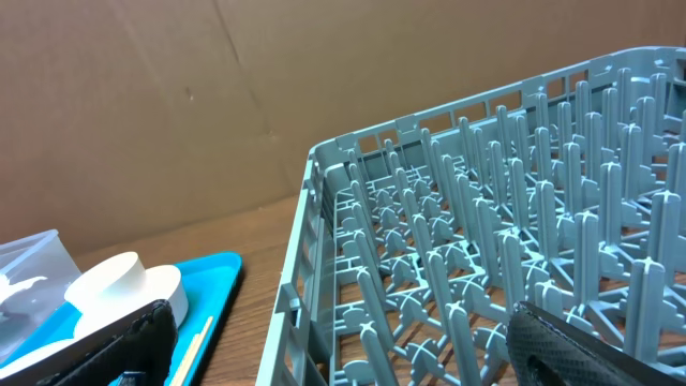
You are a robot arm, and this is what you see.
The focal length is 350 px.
how far left-right is the teal tray seen at (210, 272) relative to the hand
Use a full sentence.
Answer: Seen from the wrist camera, the teal tray seen at (210, 272) is offset from the fingertips by 18.5 cm to the left.
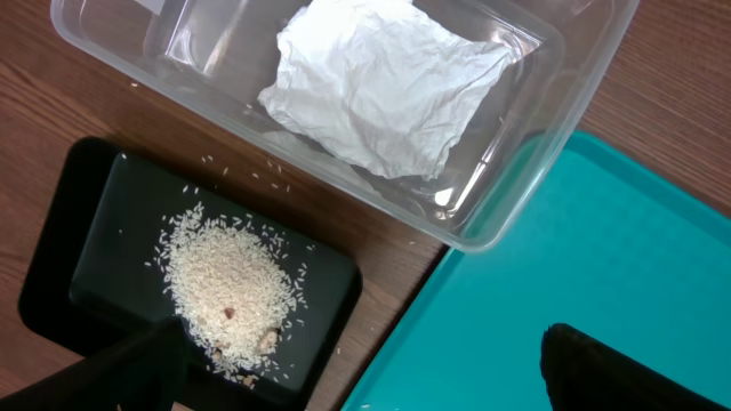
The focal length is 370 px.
how far left-right is the black tray seen at (93, 298) relative to the hand
Use a full sentence.
Answer: Seen from the wrist camera, the black tray seen at (93, 298) is offset from the fingertips by 27.3 cm to the left.
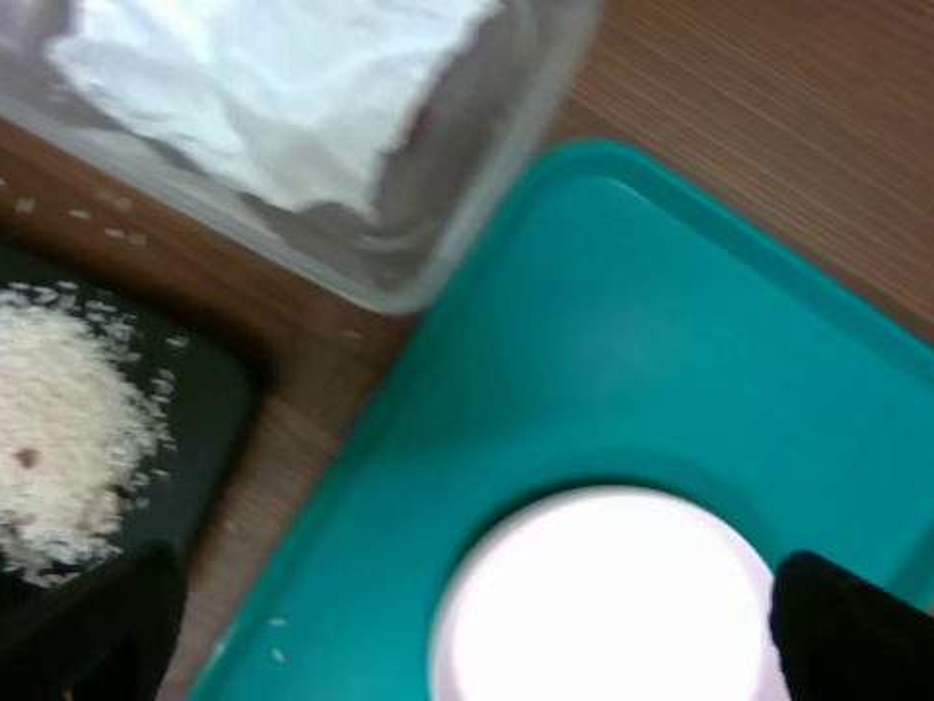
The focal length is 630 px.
how far left-right is the teal tray seen at (641, 351) relative to the hand
Use a full sentence.
Answer: Seen from the wrist camera, the teal tray seen at (641, 351) is offset from the fingertips by 8.3 cm to the right.
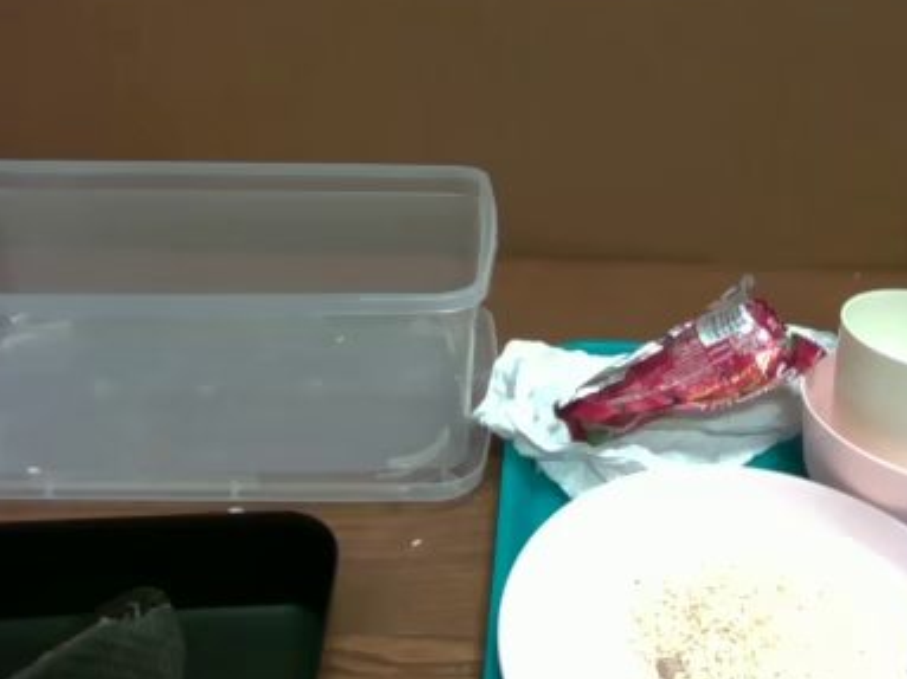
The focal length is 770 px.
how far left-right is the white napkin seen at (541, 370) relative to the hand
Use a full sentence.
Answer: Seen from the wrist camera, the white napkin seen at (541, 370) is offset from the fingertips by 0.6 cm to the left.
